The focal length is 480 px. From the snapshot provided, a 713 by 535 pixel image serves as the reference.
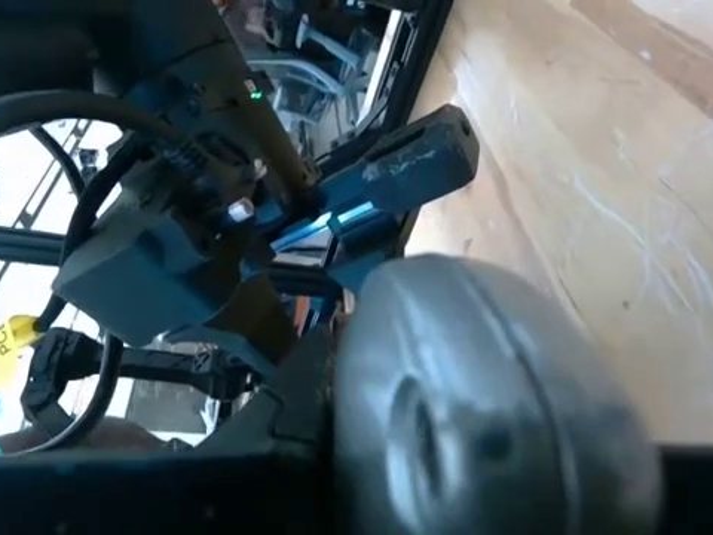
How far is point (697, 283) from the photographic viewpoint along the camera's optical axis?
16.1 centimetres

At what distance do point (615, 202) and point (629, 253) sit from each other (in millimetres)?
23

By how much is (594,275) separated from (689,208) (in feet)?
0.155

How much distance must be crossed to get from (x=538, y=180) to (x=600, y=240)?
5.8 cm

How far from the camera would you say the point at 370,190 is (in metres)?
0.170

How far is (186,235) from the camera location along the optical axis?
13.1 centimetres

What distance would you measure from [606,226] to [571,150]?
0.047m

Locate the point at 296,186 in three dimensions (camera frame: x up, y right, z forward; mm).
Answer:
(31, -23, 181)

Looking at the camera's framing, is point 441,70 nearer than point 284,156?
No

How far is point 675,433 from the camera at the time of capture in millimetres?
163

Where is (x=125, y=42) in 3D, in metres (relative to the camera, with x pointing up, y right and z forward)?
(0.076, -0.078, 0.157)

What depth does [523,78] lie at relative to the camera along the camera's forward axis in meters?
0.276

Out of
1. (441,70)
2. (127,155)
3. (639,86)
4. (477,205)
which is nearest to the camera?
(127,155)

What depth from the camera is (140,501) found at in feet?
0.119

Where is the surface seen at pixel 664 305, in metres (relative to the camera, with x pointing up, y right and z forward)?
(-0.013, 0.108, 0.172)

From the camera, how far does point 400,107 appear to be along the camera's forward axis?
452 millimetres

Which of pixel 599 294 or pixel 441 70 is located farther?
pixel 441 70

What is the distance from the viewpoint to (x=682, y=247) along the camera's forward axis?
16.8 cm

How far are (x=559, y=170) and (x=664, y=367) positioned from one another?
10.6 cm

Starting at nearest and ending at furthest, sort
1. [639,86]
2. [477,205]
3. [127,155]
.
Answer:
[127,155] → [639,86] → [477,205]

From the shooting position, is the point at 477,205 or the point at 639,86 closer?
the point at 639,86

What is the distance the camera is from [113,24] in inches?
5.93

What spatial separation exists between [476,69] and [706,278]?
0.747 feet
